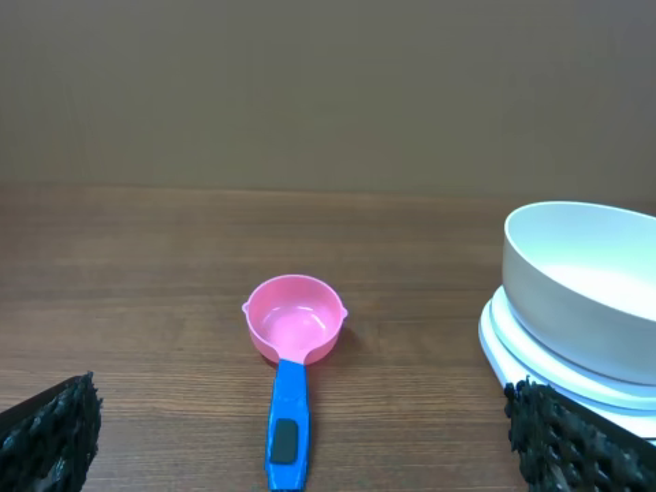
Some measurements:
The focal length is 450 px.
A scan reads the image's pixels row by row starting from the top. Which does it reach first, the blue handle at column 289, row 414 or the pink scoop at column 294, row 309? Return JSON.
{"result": "the pink scoop"}
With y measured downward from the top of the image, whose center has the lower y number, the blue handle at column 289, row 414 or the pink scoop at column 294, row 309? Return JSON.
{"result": "the pink scoop"}
